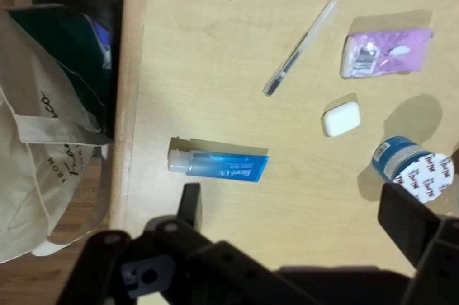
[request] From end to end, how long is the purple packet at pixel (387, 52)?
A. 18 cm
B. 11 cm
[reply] B
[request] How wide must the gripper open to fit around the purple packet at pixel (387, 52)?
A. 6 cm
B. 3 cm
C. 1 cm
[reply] A
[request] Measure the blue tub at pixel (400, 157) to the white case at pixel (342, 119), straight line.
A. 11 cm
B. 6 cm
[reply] A
